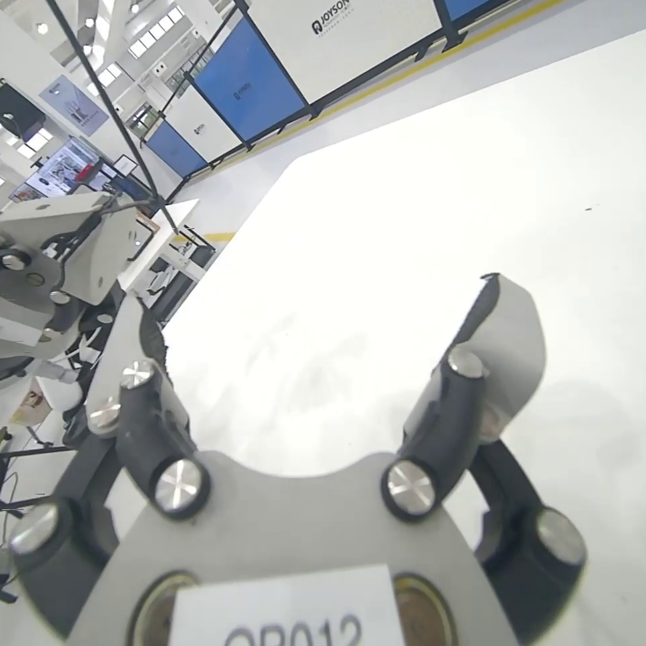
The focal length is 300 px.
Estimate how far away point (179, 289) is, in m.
2.57
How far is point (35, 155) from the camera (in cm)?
406.8
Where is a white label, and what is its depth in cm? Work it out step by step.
Location: (346, 608)
Edge pixels: (175, 607), (396, 607)
Apparent size = 396 - 175 = 221 px
Physical size ≈ 3.2 cm
Distance from the camera = focal length · physical size / apparent size = 300 · 3.2 / 221 = 4.3 cm
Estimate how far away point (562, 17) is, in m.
1.38
